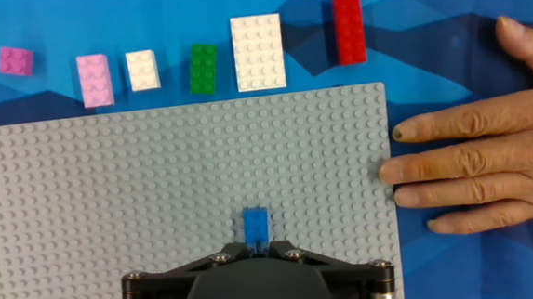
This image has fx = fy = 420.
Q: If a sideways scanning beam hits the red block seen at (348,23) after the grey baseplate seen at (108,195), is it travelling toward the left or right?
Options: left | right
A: right
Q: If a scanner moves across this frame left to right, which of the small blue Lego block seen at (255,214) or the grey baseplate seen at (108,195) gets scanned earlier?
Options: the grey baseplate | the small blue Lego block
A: the grey baseplate
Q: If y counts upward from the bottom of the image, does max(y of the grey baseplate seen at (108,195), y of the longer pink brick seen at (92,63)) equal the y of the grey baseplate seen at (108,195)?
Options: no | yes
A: no
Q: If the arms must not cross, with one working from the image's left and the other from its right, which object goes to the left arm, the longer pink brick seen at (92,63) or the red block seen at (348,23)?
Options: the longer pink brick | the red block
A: the longer pink brick
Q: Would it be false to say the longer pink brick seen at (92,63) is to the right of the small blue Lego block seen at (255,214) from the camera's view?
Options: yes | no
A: yes
